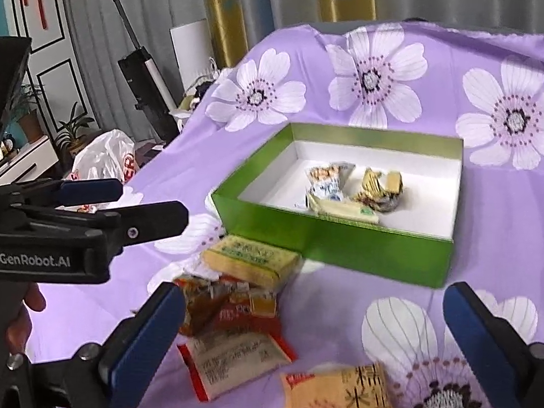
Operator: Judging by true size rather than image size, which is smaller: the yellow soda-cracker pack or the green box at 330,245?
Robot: the yellow soda-cracker pack
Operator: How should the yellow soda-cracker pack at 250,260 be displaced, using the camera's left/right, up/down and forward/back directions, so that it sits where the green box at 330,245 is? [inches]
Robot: right by 3.3 inches, up by 0.7 inches, back by 0.4 inches
